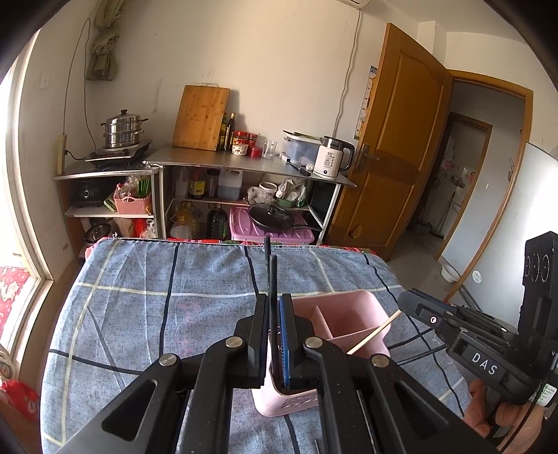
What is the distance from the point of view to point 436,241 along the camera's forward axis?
9.591ft

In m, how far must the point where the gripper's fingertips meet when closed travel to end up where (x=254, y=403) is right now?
0.20

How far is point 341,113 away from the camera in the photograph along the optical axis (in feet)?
4.47

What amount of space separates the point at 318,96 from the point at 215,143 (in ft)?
2.66

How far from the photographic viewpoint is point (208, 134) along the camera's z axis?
3.957 ft

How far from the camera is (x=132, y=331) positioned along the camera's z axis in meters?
0.26

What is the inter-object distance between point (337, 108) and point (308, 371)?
171.3 cm

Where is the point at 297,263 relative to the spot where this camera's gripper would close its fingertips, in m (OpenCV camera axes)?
(0.049, 0.008, 0.359)

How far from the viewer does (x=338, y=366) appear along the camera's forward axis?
0.214 feet

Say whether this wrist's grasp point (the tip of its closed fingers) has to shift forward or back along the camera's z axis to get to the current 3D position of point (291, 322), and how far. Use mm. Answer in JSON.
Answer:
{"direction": "back", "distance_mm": 36}

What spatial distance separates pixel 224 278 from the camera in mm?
404

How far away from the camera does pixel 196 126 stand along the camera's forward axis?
1167 mm

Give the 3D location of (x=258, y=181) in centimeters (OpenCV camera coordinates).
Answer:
(-13.3, -47.9, 157.1)

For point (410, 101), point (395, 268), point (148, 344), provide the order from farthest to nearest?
point (395, 268)
point (410, 101)
point (148, 344)

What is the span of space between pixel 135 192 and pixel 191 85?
2.556ft

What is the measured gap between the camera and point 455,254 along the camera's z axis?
80.70 inches

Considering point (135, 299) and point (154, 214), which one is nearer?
point (135, 299)

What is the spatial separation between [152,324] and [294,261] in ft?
1.08

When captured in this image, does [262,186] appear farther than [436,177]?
No

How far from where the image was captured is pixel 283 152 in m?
1.44

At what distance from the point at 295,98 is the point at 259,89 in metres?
0.26

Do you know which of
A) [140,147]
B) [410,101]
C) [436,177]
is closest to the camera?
[140,147]

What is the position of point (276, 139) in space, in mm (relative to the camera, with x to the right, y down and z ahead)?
(-4, -745, 1397)

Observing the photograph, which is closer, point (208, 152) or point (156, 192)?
point (156, 192)

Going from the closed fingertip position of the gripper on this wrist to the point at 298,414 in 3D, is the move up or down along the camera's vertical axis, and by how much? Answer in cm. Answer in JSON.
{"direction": "down", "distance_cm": 19.4}

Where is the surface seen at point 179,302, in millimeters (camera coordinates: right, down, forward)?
(-169, 100, 336)

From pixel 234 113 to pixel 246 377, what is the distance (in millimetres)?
1481
